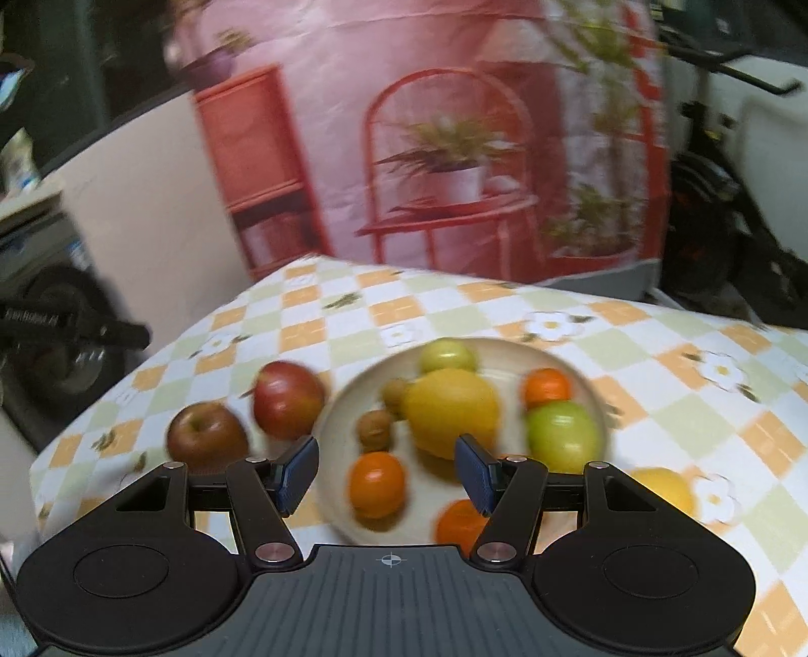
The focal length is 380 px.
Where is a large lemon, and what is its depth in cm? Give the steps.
Pixel: (447, 405)
Opposite edges: (408, 423), (498, 401)
Span in pixels = √((498 − 408)² + (423 − 401)²) = 93 px
Actual span ≈ 5.7 cm
Depth = focal length × actual span ÷ span in pixels = 380 × 5.7 ÷ 93 = 23.3 cm
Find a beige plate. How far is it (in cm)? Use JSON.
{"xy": [433, 486], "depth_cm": 23.0}
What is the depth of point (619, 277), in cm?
102.4
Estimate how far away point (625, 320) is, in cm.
33.1
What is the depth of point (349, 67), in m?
0.64
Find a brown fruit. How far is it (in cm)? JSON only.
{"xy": [206, 436], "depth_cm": 23.9}
